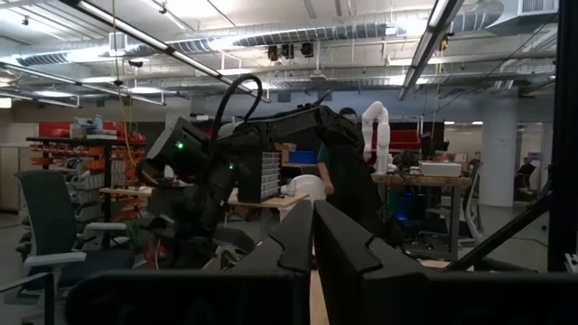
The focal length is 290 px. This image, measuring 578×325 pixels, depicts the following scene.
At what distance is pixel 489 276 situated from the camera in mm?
35

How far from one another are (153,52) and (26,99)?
9.140ft

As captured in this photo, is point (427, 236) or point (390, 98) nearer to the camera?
point (427, 236)

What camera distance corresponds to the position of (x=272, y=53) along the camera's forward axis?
12.829 ft

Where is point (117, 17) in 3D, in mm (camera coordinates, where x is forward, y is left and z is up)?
(3350, 2003, 1709)

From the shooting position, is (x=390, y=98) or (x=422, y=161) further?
(x=390, y=98)

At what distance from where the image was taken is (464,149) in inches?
172.10

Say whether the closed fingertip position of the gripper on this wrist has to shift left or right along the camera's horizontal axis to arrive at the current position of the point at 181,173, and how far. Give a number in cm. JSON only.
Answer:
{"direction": "left", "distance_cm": 16.5}

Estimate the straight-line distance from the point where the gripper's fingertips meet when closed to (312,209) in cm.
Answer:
1.4

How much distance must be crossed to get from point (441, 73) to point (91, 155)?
4.385 metres

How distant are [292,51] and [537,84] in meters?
3.620

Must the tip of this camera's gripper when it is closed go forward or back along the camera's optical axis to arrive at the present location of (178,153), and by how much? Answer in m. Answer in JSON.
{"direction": "forward", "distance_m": 0.290}

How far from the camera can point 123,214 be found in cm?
305.3

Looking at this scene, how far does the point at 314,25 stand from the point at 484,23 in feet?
5.349

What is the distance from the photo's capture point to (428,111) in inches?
178.11

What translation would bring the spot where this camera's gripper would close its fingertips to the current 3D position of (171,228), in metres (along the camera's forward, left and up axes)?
(0.292, 0.175, -0.069)

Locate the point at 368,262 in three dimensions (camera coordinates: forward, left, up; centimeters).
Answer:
(6.2, -1.6, -2.1)

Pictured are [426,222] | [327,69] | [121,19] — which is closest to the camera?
[426,222]

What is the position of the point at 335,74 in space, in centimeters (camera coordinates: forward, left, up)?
(432.6, -66.1, 134.2)

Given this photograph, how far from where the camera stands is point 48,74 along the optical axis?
442.2 centimetres

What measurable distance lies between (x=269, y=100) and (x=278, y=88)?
0.989 ft

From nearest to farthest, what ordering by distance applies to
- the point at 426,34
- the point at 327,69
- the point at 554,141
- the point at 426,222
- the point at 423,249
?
the point at 554,141 → the point at 423,249 → the point at 426,222 → the point at 426,34 → the point at 327,69

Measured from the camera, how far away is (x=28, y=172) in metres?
1.615

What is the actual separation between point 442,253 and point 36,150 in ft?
12.334

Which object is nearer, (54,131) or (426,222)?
(426,222)

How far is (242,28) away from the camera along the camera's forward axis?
132.57 inches

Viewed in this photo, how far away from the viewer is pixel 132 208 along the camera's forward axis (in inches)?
129.32
